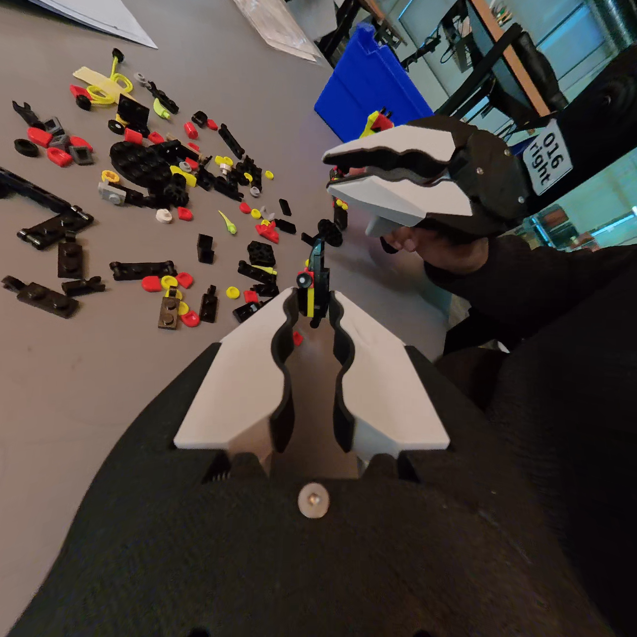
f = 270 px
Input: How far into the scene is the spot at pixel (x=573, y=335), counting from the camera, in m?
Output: About 0.211 m.
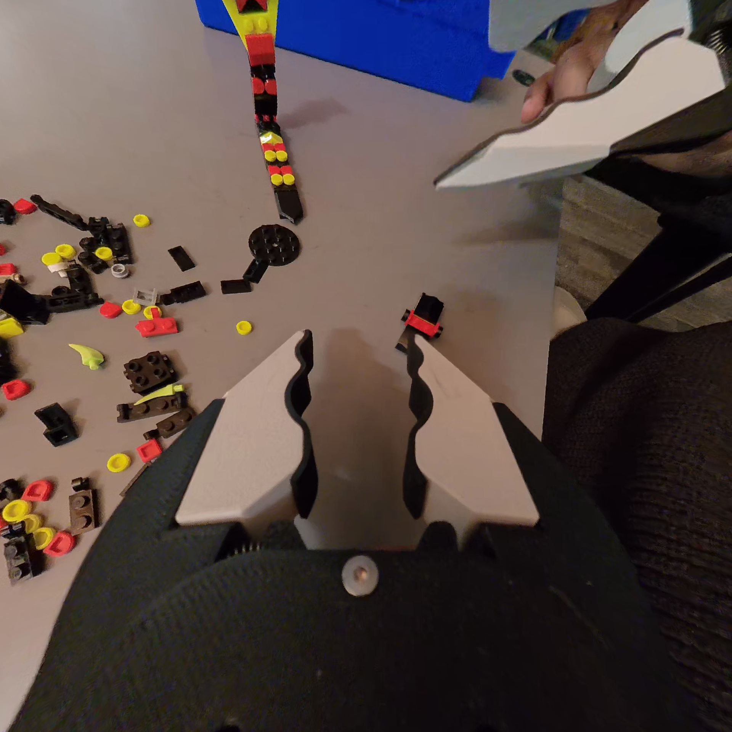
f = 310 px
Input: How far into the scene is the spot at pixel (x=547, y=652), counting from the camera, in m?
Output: About 0.042 m.
